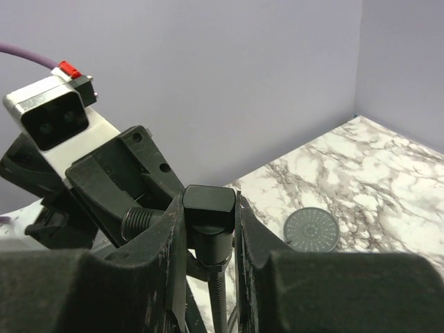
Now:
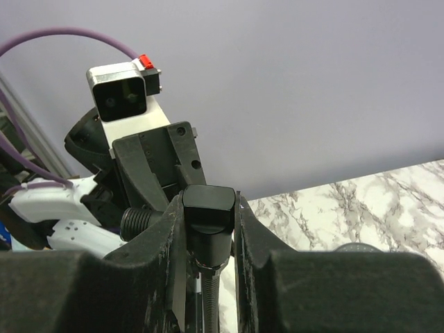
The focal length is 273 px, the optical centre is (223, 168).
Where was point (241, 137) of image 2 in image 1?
[175, 140]
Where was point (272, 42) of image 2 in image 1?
[186, 44]
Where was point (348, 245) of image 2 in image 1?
[295, 213]
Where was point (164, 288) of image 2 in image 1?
on the gripper
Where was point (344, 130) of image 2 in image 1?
[265, 115]
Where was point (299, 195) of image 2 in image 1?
[241, 182]
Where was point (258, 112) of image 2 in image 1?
[186, 113]
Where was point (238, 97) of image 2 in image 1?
[164, 102]
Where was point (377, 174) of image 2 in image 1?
[300, 147]
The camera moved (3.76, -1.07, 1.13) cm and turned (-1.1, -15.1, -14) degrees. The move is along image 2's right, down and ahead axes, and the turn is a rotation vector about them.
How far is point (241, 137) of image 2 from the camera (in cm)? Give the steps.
Same point in image 1: (175, 140)
Lens distortion: small
Corrected for the turn = (175, 140) rotated by (1.1, 15.1, 14) degrees = (256, 133)
Shift in x = 256 − 241 = 15 px
Pixels from centre = 256 − 223 = 33 px
Depth = (focal length × move right − pixels from centre × move ahead) / shift = (273 × 3.76 − 33 × 1.13) / 15 = (1026.48 − 37.29) / 15 = 989.19 / 15 = 65.9 cm
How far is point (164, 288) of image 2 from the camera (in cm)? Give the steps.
Same point in image 1: it moves with the camera, so can't triangulate
Depth ≈ 7.5 cm
